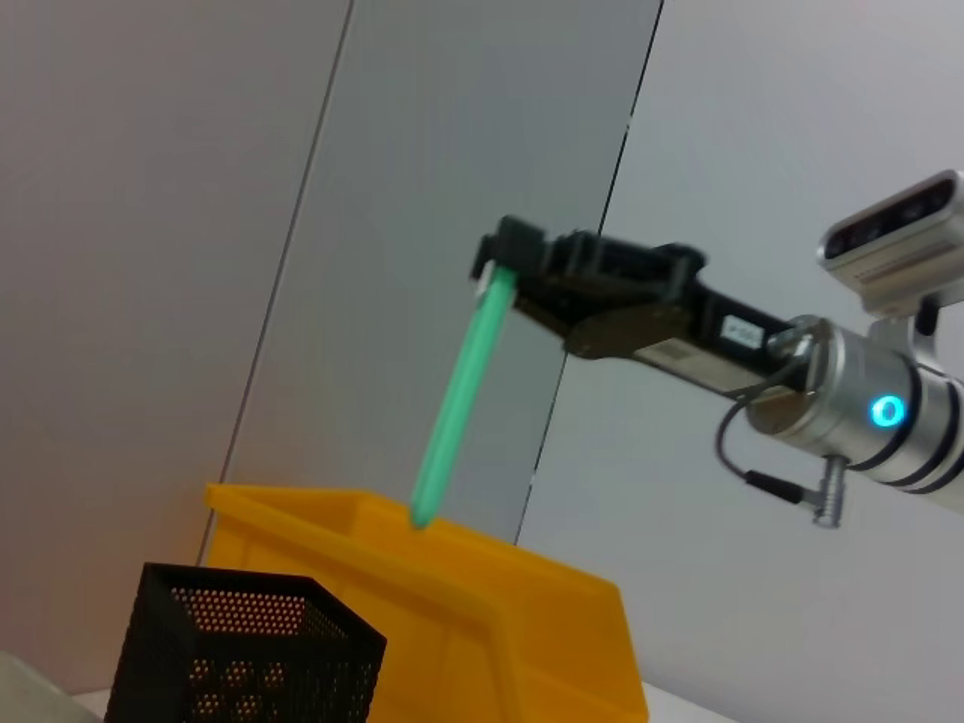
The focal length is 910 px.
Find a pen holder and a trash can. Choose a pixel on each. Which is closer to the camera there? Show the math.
Pen holder: at (249, 655), depth ≈ 30.4 cm
Trash can: at (497, 604), depth ≈ 39.2 cm
Comparison: 30.4 < 39.2
Closer to the camera: pen holder
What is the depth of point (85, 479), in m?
0.449
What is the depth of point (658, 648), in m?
0.802
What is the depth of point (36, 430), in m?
0.422
